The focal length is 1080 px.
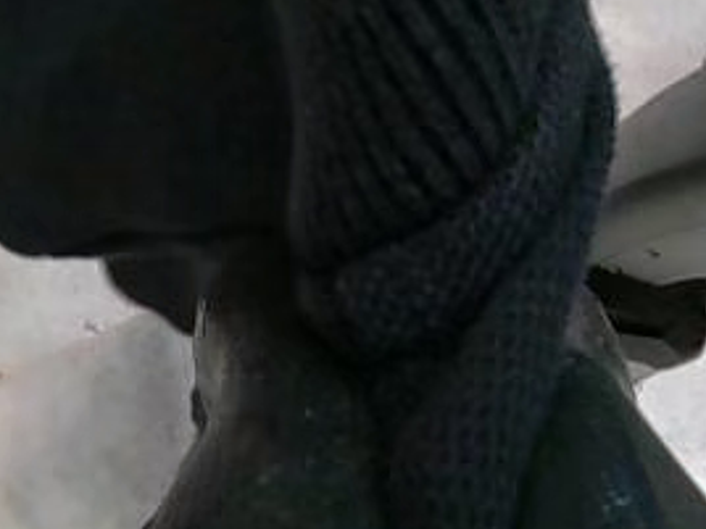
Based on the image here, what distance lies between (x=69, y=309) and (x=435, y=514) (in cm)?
79.1

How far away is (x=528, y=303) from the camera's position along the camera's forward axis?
0.065m

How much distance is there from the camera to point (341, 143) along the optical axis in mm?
64

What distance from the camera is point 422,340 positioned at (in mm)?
66

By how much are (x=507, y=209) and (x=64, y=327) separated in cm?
78.5

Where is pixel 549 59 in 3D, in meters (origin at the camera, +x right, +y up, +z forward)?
(0.012, 0.012, 0.065)

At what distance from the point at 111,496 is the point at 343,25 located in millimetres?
763

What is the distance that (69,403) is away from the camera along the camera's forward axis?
2.614ft

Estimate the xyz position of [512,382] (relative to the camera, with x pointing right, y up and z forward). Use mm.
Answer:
(9, -7, 63)

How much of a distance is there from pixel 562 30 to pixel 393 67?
12 mm

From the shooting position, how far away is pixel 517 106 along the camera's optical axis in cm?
6.4

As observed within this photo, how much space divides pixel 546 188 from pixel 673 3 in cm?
99.9

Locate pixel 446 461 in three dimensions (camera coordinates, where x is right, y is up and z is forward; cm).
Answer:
(0.5, -1.1, 6.1)

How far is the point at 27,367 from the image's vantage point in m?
0.800

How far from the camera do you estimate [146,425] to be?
801 millimetres

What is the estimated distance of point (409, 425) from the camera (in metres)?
0.063

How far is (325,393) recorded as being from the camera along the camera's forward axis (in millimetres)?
66
